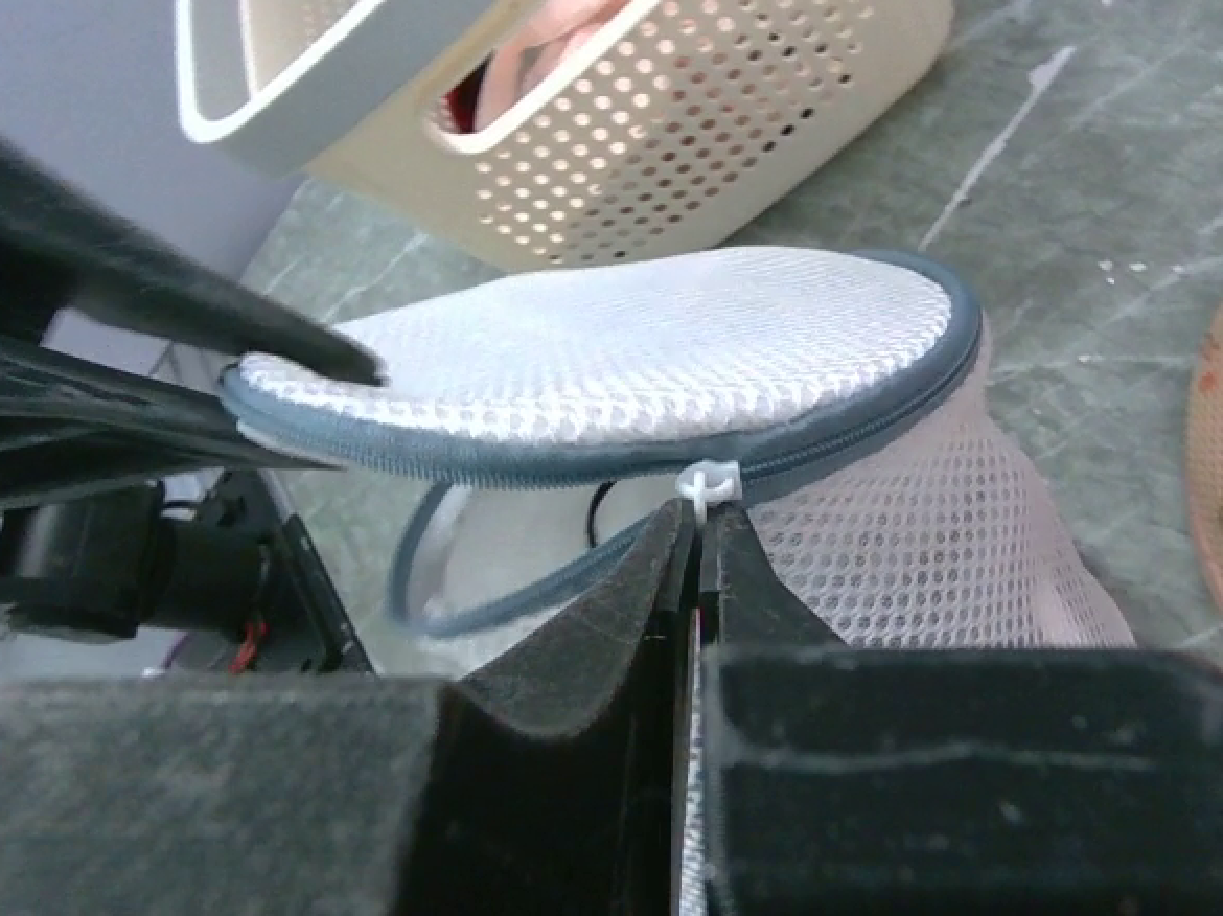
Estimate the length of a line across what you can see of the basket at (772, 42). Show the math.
True size ≈ 27.7 cm
Edges: (180, 92), (902, 92)
Apparent size = 902 − 180 = 722 px
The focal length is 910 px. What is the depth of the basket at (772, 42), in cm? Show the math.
Distance = focal length × true size / apparent size = 910 × 27.7 / 722 = 34.9 cm
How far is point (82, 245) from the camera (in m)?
0.147
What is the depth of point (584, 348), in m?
0.179
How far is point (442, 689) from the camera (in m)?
0.034
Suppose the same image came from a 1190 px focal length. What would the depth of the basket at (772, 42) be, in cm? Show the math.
Distance = focal length × true size / apparent size = 1190 × 27.7 / 722 = 45.7 cm
